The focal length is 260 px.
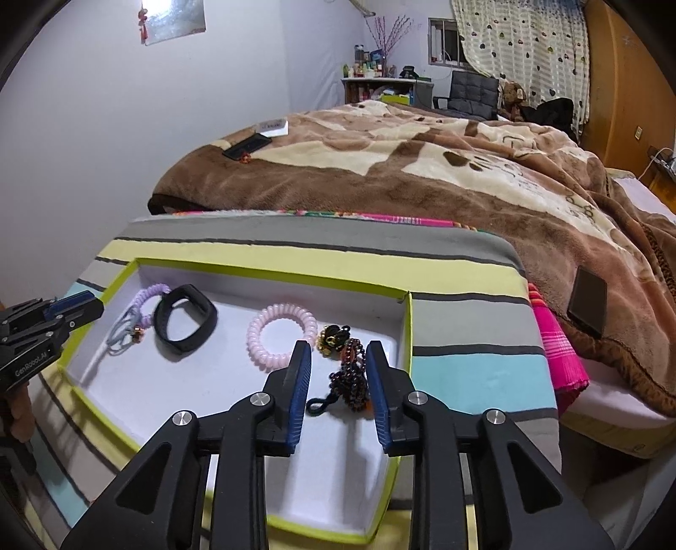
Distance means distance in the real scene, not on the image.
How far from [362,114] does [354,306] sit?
46.24 inches

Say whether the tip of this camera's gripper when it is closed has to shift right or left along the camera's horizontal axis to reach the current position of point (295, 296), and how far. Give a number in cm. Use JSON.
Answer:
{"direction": "left", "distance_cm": 3.1}

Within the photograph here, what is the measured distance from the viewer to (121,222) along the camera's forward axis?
1060 millimetres

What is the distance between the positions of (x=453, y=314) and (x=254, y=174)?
1.886 feet

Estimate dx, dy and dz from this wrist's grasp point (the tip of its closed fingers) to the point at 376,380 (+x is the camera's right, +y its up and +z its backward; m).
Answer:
(0.014, 0.001, 0.037)

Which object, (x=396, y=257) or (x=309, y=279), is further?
(x=396, y=257)

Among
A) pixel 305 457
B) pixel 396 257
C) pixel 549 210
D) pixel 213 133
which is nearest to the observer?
pixel 305 457

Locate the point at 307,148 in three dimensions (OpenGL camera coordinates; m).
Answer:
(-0.082, 0.388, -0.672)

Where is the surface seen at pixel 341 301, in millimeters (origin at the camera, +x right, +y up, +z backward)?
(3, -12, -184)

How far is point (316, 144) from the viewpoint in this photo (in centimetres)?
68.0

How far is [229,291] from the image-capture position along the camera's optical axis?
0.206 m

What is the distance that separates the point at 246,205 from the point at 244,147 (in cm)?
35.5

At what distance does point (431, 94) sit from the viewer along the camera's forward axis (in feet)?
5.792

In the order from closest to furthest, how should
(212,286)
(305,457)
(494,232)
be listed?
(305,457)
(212,286)
(494,232)

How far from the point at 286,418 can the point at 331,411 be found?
0.079 metres

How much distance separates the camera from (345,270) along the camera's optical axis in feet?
0.753

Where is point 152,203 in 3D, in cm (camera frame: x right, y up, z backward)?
(-62.1, 27.3, -69.0)

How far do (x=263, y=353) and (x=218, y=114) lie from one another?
5.555ft

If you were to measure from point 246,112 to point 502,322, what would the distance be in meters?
1.853

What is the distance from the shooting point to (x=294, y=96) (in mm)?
1615

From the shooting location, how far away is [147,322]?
0.625 ft

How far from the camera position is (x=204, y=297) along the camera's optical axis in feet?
0.629

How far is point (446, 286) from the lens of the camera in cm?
20.8

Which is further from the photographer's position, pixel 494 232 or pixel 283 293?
pixel 494 232

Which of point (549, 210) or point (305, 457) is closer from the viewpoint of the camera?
point (305, 457)

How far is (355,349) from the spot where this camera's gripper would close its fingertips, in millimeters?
24

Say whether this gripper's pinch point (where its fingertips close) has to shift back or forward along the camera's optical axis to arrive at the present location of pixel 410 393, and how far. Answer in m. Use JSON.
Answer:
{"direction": "back", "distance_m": 0.049}
